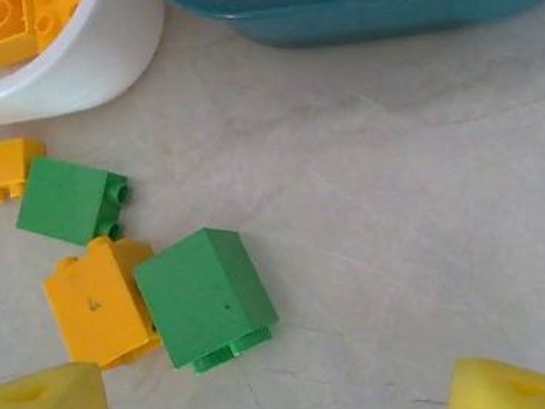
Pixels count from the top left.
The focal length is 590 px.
To swap the places of the yellow brick at (104, 324) and the green brick at (201, 287), which way in the image must the green brick at (201, 287) move, left or right? left
A horizontal scan of the image sees the green brick at (201, 287) before the yellow brick at (104, 324). At which edge, left or right, does the scan finish? left
